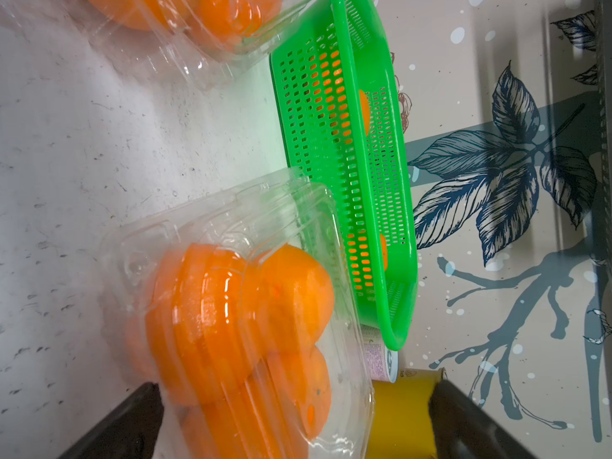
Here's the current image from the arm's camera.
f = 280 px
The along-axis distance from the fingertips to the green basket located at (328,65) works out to 23.7 cm.
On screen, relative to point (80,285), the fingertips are lower.
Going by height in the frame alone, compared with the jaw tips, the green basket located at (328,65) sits higher.
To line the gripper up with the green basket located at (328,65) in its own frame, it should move 2.7 cm right and 10.4 cm up.
